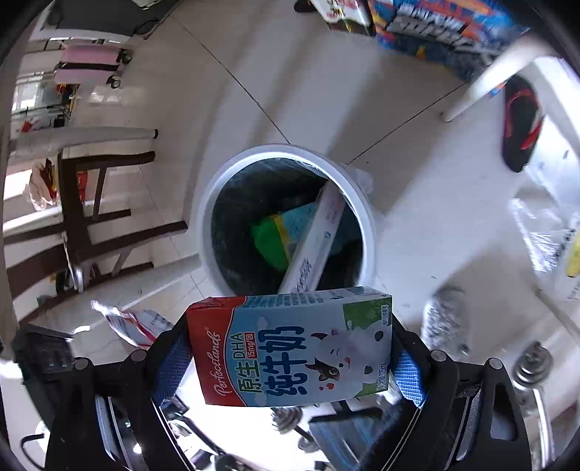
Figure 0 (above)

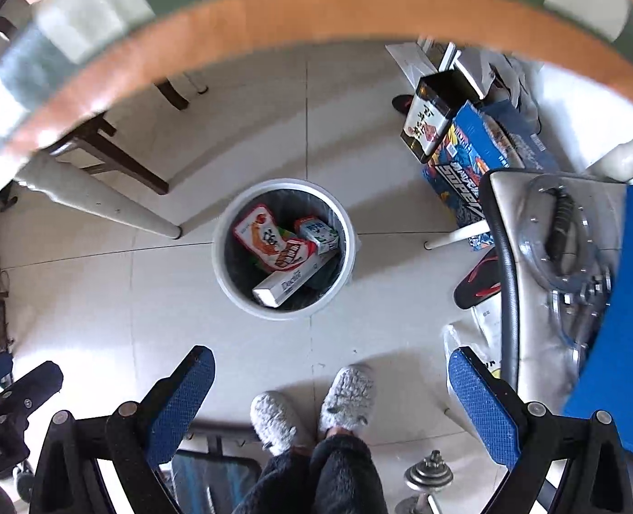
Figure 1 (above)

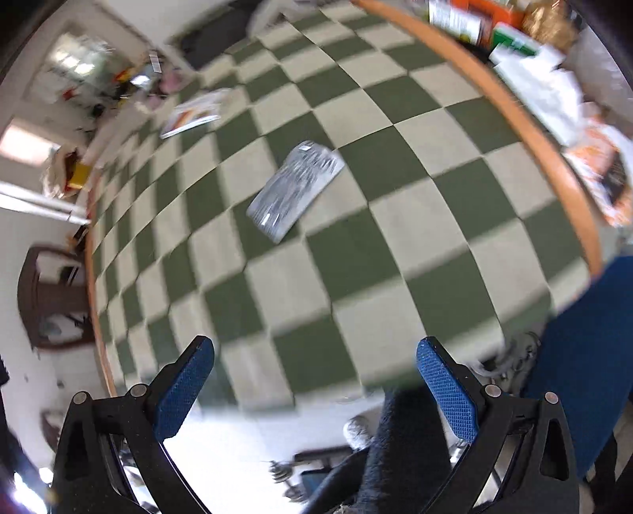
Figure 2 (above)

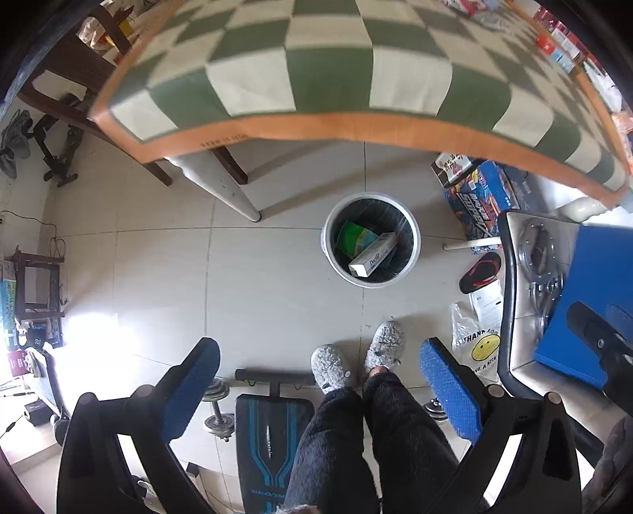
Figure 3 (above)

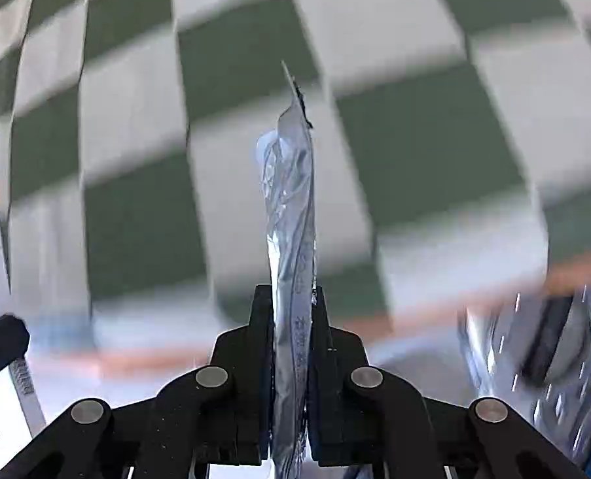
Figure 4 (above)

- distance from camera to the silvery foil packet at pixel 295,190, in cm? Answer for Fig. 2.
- About 26.9 cm
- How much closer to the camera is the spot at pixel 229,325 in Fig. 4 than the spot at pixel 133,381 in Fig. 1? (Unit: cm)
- 54.4 cm
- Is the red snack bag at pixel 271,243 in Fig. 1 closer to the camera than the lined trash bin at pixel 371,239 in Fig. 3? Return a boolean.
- True
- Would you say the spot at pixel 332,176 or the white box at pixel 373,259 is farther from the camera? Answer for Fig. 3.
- The spot at pixel 332,176
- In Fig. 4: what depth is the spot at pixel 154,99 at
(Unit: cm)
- About 21.0 cm
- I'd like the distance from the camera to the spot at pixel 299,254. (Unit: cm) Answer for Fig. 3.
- About 86.9 cm
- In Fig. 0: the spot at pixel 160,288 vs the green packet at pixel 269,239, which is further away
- The spot at pixel 160,288
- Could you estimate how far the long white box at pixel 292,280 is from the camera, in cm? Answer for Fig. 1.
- About 47.9 cm
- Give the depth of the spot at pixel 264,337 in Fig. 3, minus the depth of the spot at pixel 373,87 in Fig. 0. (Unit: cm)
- 45.7 cm
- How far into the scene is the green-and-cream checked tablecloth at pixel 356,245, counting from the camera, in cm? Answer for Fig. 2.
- About 24.2 cm
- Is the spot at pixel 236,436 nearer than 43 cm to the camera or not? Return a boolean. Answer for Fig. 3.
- False
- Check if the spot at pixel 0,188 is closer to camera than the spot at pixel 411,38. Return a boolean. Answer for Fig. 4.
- False
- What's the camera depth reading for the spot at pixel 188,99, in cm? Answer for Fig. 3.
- About 17.8 cm
